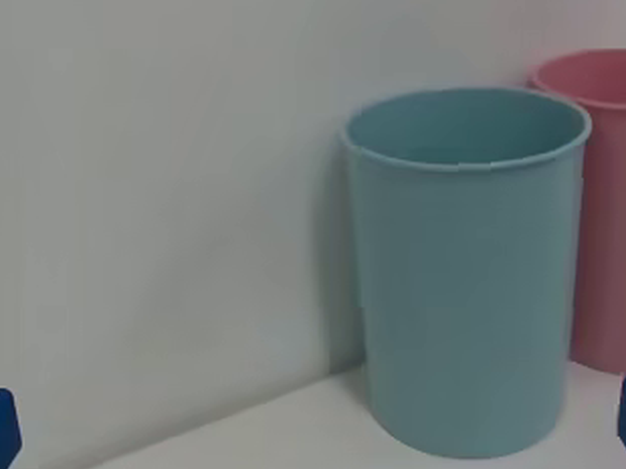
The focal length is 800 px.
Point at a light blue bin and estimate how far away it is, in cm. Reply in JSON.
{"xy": [465, 233], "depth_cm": 48.7}
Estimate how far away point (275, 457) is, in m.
0.570
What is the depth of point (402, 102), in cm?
58.9
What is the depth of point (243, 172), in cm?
56.7
